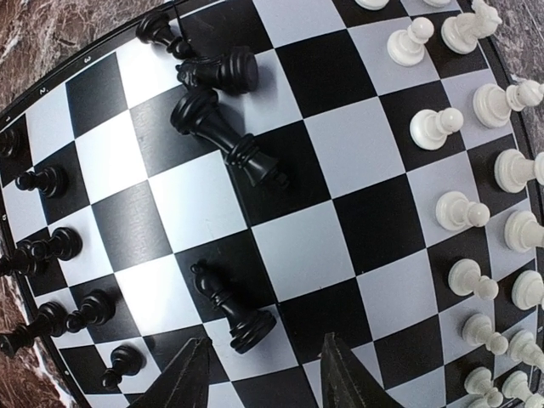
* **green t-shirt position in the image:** not found
